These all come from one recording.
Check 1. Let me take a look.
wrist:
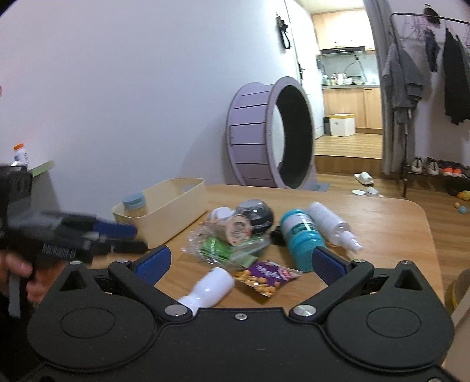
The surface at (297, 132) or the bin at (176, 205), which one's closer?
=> The bin at (176, 205)
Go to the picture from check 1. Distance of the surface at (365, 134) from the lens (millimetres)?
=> 2902 mm
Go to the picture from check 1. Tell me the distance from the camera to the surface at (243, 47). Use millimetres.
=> 1432 mm
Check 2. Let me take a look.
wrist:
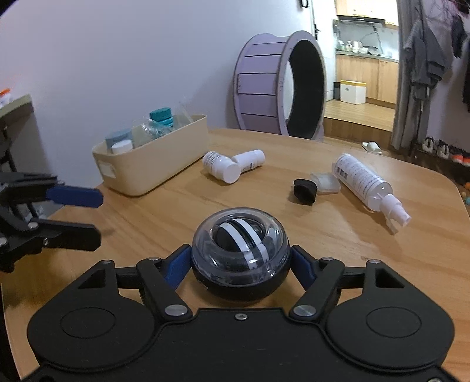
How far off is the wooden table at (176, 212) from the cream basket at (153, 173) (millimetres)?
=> 78 mm
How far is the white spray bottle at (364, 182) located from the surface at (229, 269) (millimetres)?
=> 192 mm
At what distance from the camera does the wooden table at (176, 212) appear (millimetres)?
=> 259 mm
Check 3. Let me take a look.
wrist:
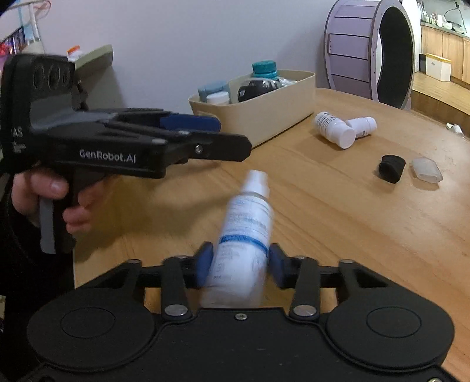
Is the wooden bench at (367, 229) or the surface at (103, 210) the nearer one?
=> The wooden bench at (367, 229)
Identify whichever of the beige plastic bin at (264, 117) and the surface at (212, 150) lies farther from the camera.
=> The beige plastic bin at (264, 117)
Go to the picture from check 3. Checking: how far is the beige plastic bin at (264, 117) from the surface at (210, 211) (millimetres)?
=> 142 mm
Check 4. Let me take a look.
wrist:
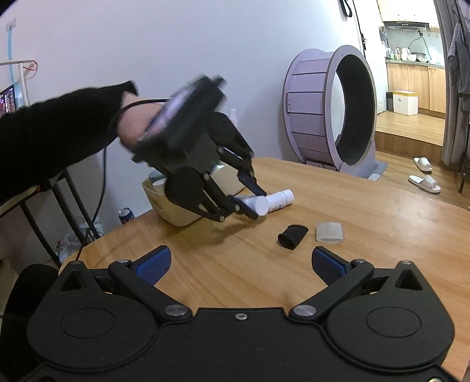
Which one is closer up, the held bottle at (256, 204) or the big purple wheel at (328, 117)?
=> The held bottle
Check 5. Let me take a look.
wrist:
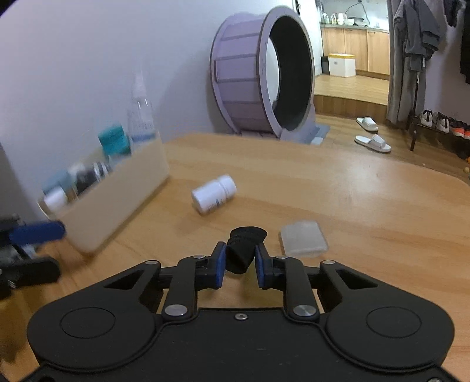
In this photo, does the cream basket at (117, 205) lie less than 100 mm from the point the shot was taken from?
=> No
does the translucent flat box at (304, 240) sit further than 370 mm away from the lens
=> No
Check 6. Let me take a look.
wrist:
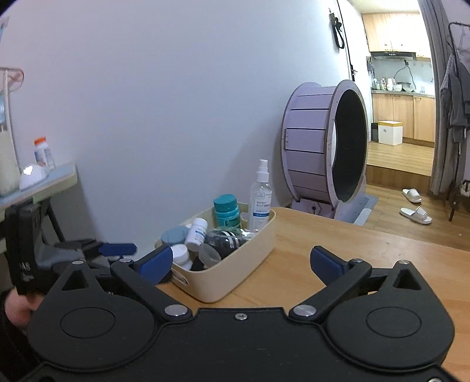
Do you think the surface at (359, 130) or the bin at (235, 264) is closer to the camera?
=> The bin at (235, 264)
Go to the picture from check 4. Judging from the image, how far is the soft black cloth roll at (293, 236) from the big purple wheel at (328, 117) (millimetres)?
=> 875 mm
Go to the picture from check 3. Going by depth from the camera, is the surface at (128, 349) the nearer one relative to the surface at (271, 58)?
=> Yes
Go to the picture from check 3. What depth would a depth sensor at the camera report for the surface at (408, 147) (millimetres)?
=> 236 mm
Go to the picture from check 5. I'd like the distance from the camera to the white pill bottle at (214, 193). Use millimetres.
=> 238 mm
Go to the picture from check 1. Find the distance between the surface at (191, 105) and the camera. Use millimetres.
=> 1157 mm
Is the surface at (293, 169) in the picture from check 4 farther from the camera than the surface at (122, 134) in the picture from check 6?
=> No
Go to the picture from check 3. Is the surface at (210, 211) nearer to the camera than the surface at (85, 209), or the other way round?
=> The surface at (85, 209)
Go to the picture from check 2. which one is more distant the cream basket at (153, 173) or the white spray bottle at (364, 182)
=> The cream basket
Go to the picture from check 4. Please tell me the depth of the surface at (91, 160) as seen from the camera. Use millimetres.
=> 739 mm
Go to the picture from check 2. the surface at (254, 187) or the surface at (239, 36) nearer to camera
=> The surface at (254, 187)
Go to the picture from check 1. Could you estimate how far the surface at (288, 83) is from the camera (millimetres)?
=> 1234 mm
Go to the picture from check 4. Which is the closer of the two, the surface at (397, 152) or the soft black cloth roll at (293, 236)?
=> The soft black cloth roll at (293, 236)
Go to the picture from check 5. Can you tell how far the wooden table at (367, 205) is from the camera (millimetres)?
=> 210 mm
